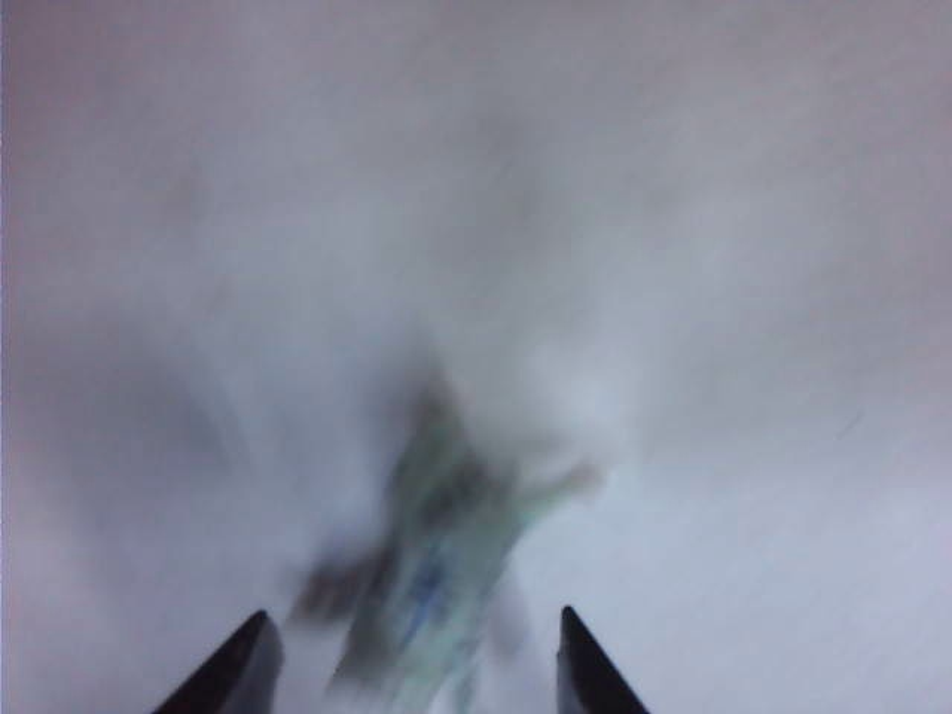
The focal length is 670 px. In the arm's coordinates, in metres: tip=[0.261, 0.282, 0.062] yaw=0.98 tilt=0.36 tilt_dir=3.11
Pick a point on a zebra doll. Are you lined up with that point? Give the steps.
Zebra doll: at (448, 552)
Going straight down, the gripper lands at: (474, 509)
Offset right in the picture: about -0.006 m
Offset up in the picture: about -0.010 m
Picture right, in the arm's axes = (cos(yaw), sin(yaw)) = (cos(0.98), sin(0.98)) = (0.557, 0.830)
Picture up, in the arm's axes = (-sin(yaw), cos(yaw)) = (-0.830, 0.557)
Move = offset right * picture right + offset up * picture up = -0.006 * (0.557, 0.830) + (-0.010) * (-0.830, 0.557) = (0.005, -0.011) m
Goal = tip + move = (0.261, 0.282) + (0.005, -0.011) = (0.266, 0.271) m
Length of the move = sqrt(0.005^2 + (-0.011)^2) = 0.012 m
Lined up (within 0.02 m)? 0.012 < 0.02, so yes
